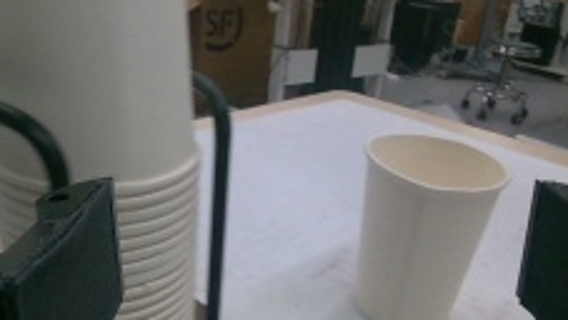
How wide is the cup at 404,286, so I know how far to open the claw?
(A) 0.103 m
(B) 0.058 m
B

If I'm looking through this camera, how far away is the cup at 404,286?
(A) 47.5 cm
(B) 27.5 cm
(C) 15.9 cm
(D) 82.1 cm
B

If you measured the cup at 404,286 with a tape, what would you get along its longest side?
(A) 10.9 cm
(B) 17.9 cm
A

